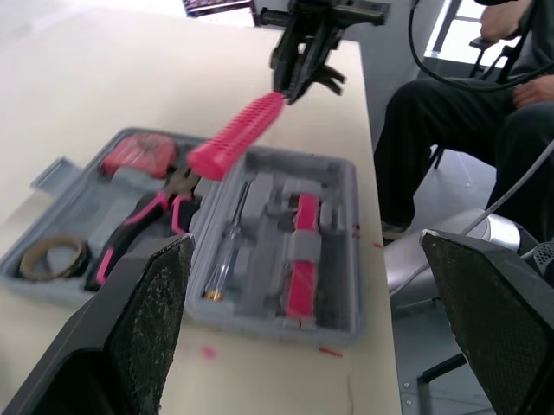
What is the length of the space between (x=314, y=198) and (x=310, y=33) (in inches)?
5.30

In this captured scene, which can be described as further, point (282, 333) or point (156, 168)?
point (156, 168)

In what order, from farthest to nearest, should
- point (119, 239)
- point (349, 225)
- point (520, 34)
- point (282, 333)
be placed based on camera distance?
point (520, 34) → point (349, 225) → point (119, 239) → point (282, 333)

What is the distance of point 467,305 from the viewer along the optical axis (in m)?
0.081

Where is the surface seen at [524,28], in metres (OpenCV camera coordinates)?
(0.705, -0.528, 0.965)

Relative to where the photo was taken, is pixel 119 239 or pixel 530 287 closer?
pixel 530 287

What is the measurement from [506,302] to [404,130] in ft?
3.085

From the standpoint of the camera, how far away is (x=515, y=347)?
0.213ft

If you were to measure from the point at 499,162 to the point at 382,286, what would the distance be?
2.397 feet

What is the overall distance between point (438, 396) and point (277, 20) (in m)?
0.914

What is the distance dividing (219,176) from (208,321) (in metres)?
0.093

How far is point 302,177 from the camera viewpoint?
0.337 metres

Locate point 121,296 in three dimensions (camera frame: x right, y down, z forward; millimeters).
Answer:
(-29, 16, 63)

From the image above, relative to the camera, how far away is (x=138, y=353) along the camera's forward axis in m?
0.065

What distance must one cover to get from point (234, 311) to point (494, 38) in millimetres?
1129

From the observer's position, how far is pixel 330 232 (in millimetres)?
282

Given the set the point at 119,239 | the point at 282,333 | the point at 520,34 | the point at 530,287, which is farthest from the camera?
the point at 520,34

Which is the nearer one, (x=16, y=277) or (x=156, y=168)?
(x=16, y=277)

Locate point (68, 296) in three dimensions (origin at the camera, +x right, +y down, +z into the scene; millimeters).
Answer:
(-136, 56, 216)

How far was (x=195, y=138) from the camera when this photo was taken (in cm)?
34.5

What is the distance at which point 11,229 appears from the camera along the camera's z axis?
0.264m

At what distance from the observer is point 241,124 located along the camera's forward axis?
8.02 inches

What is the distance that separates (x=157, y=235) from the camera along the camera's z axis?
263 millimetres
